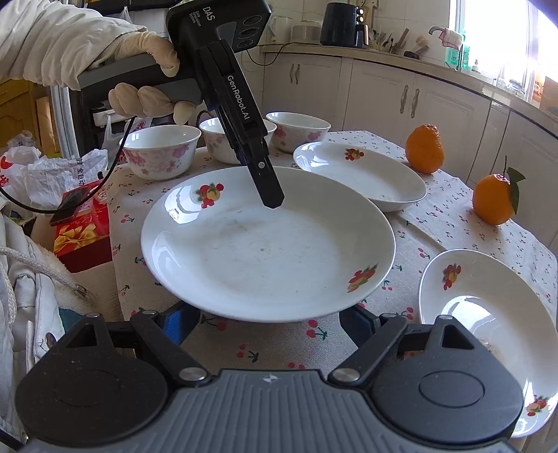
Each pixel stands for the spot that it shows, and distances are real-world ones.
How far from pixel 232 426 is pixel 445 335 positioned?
79 millimetres

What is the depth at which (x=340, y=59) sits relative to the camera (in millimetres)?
1139

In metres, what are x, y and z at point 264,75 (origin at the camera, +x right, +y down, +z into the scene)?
(-0.040, -1.265, 1.718)

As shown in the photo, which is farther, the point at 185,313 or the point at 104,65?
the point at 104,65

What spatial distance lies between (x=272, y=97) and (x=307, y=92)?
0.395 m

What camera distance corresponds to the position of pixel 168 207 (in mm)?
176

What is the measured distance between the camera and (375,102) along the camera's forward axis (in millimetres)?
1089

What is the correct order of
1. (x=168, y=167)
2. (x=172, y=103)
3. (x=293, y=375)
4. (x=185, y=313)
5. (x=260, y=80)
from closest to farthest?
(x=293, y=375), (x=185, y=313), (x=172, y=103), (x=168, y=167), (x=260, y=80)

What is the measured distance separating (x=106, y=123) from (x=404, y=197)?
4.466ft

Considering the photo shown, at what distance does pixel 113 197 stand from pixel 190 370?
29.7cm

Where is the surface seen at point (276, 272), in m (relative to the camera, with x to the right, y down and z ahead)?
(0.004, 0.021, 0.169)

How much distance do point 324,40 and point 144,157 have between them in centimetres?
145.4

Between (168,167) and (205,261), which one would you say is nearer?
(205,261)

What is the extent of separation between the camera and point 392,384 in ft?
0.165

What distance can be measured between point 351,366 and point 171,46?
24.8cm

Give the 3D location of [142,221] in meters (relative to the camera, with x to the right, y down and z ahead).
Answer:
(-0.131, -0.018, 0.244)

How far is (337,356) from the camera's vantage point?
15.2cm

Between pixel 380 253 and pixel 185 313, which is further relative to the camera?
pixel 380 253

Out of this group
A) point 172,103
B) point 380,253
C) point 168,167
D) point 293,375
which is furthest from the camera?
point 168,167

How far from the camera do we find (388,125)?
3.553 feet

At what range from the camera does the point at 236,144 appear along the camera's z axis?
19.3cm

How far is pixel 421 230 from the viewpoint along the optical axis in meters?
0.266

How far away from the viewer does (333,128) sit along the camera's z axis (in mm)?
1393
